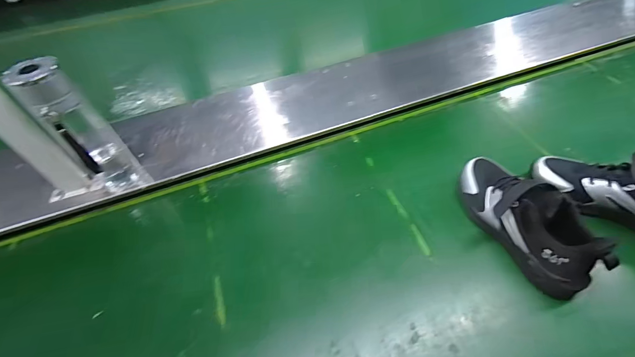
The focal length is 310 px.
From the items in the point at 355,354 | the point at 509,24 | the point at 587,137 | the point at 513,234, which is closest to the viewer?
the point at 355,354

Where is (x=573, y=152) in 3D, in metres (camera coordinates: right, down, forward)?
(0.509, -0.051, 0.602)

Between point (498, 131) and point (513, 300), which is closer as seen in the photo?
point (513, 300)

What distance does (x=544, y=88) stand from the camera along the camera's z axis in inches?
28.40

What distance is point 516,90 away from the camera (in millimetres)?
728

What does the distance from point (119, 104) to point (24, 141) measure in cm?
186.0

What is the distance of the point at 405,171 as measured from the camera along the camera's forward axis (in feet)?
2.123

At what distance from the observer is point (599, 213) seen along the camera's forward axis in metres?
0.495

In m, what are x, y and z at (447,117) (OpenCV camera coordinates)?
(0.305, -0.144, 0.725)

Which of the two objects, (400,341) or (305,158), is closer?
(400,341)

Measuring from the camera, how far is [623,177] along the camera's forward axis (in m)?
0.461

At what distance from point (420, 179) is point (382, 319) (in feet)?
0.976

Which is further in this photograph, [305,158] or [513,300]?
[305,158]

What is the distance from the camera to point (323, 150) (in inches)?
26.66

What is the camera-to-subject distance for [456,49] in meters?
0.936

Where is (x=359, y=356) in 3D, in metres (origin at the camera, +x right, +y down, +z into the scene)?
(0.055, 0.235, 0.415)

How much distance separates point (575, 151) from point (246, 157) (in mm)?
661

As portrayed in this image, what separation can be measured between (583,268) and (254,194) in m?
0.534

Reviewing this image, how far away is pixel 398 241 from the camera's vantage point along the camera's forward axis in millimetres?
518

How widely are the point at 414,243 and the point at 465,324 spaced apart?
134 millimetres

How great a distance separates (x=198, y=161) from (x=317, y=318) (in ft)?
1.346

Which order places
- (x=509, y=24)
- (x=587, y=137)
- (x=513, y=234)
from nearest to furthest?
(x=513, y=234) → (x=587, y=137) → (x=509, y=24)

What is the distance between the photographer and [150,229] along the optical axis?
2.308 feet
